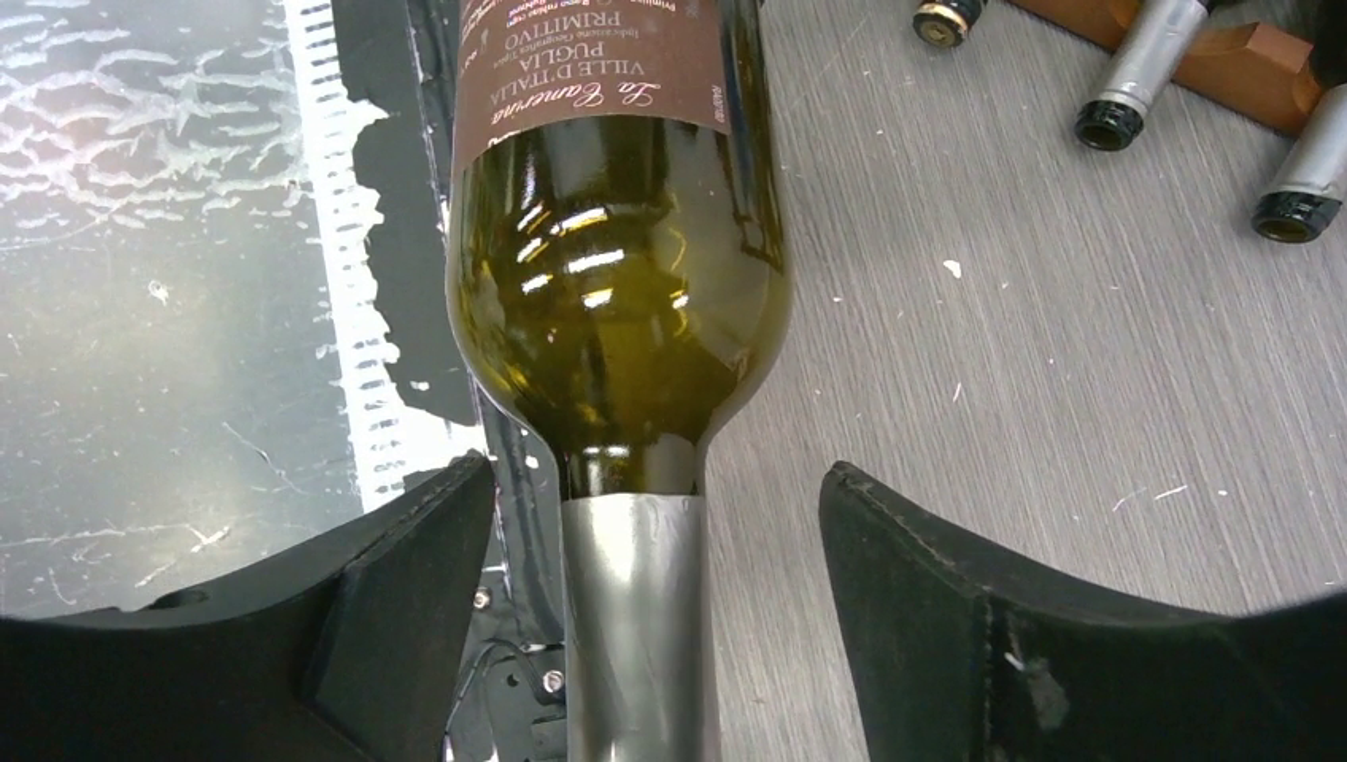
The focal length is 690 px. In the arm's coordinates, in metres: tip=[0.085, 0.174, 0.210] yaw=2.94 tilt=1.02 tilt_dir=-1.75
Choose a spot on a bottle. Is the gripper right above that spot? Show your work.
Bottle: pixel (620, 286)
Where the gripper would land: (651, 472)
Offset right in the image ≈ -0.004 m
Offset up in the image ≈ 0.031 m
Image right, in the arm's axes = (cos(yaw), sin(yaw)) = (cos(2.94), sin(2.94)) = (-0.980, 0.200)
Image up, in the arm's axes = (-sin(yaw), cos(yaw)) = (-0.200, -0.980)
Move = offset right * image right + offset up * image up = -0.004 * (-0.980, 0.200) + 0.031 * (-0.200, -0.980) = (-0.002, -0.031) m
Target = tip + move = (0.085, 0.174) + (-0.002, -0.031) = (0.083, 0.143) m
Distance to move = sqrt((-0.002)^2 + (-0.031)^2) = 0.031 m
Lined up (within 0.02 m)? 0.031 >= 0.02, so no
